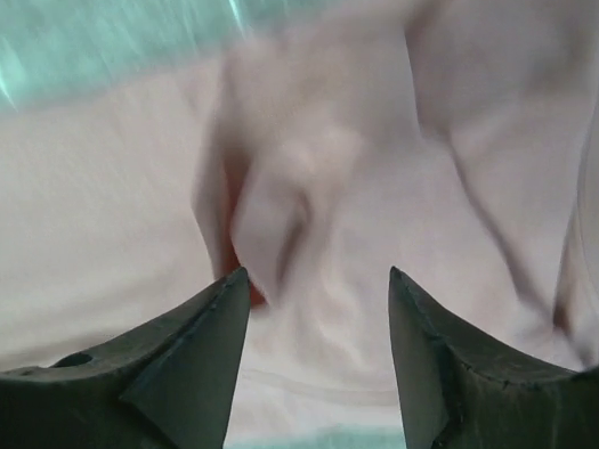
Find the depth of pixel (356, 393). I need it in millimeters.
277 millimeters
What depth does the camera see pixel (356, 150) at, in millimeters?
212 millimeters
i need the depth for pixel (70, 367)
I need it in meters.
0.073 meters
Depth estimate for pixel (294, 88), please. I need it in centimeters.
20.3 centimeters
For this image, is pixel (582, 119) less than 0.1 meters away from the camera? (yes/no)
no
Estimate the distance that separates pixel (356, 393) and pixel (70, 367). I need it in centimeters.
23.2 centimeters
